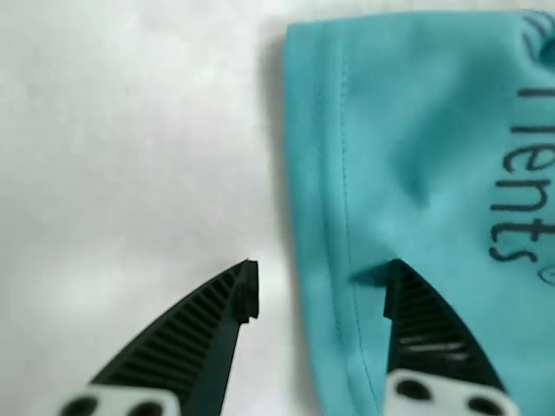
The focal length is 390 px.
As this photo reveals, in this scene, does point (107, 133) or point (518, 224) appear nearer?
point (518, 224)

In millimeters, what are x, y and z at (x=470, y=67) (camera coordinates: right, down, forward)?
(47, -35, 96)

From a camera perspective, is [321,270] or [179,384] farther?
[321,270]

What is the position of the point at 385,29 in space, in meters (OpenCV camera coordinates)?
(0.028, -0.046, 0.101)

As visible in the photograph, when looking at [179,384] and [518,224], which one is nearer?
[179,384]

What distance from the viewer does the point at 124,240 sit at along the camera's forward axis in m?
0.134

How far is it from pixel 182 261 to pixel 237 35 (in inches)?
2.97

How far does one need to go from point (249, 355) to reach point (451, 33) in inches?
4.72

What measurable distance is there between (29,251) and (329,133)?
11.0cm

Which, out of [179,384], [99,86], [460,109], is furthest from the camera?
[99,86]

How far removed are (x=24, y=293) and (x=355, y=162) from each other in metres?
0.123

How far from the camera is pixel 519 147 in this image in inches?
3.79

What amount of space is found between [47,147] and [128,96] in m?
0.032

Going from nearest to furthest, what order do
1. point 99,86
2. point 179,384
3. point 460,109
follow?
point 179,384
point 460,109
point 99,86

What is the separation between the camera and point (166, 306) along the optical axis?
0.458 feet

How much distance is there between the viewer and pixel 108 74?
0.401 feet

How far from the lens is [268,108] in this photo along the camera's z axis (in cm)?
12.3

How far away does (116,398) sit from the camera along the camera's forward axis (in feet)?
0.237

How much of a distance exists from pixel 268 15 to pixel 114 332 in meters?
0.120

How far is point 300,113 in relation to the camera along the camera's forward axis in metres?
0.110

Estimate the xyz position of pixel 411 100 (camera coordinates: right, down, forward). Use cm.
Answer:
(3.5, -2.8, 10.3)

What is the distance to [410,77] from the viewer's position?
10.2 centimetres

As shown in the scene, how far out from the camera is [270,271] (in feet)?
0.443
